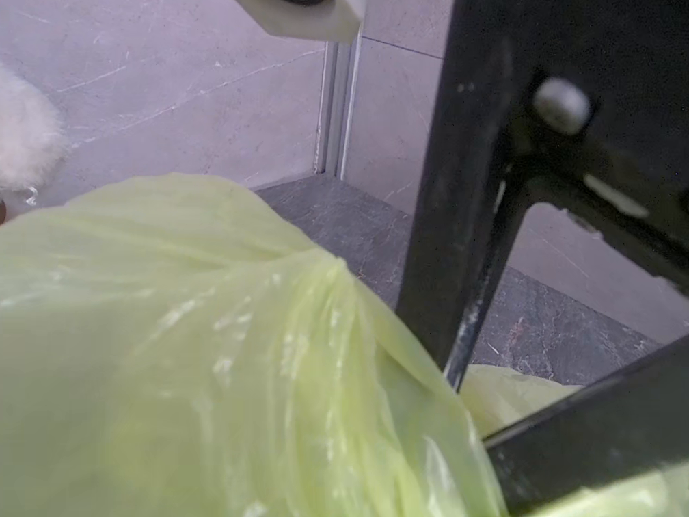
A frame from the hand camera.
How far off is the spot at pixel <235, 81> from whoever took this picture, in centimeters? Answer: The spot at pixel <235, 81> sits about 59.1 centimeters away.
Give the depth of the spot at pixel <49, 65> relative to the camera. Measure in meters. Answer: It's roughly 0.439 meters from the lens.
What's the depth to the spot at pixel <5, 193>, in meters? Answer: Around 0.219 meters.
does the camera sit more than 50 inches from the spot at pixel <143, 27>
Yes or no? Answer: no
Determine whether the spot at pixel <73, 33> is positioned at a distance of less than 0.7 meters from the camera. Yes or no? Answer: yes
